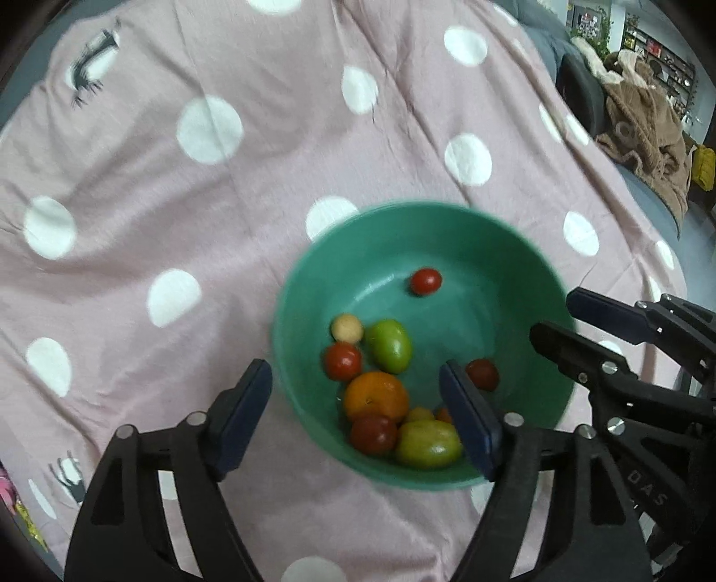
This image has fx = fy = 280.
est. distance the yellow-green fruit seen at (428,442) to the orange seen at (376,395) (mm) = 48
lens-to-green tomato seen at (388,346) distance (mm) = 202
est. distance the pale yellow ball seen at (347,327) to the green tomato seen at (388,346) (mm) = 39
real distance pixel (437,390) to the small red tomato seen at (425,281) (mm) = 96
